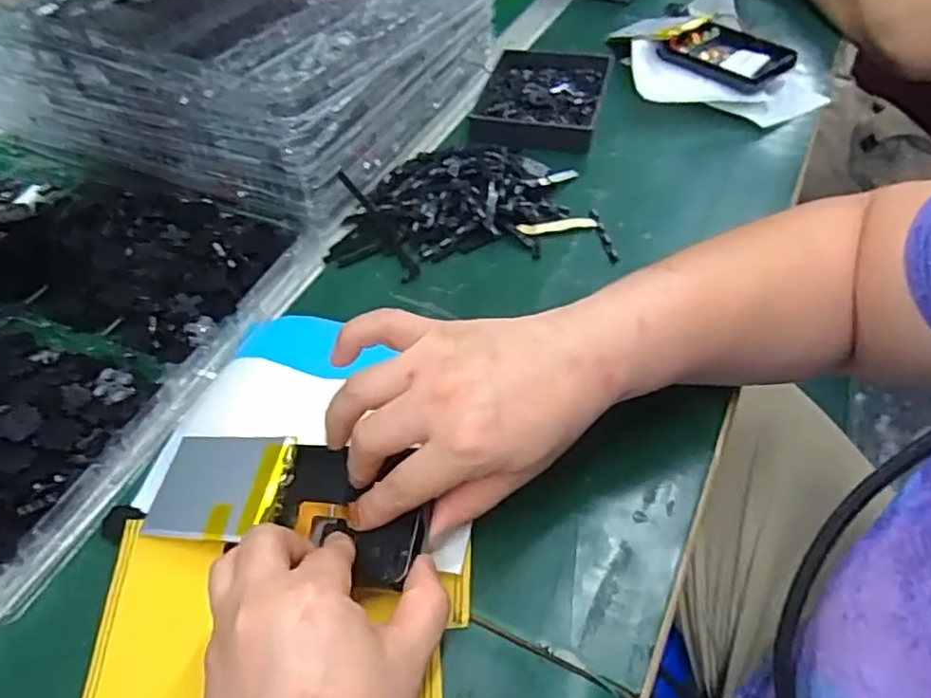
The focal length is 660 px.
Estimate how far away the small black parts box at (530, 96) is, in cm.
63.0
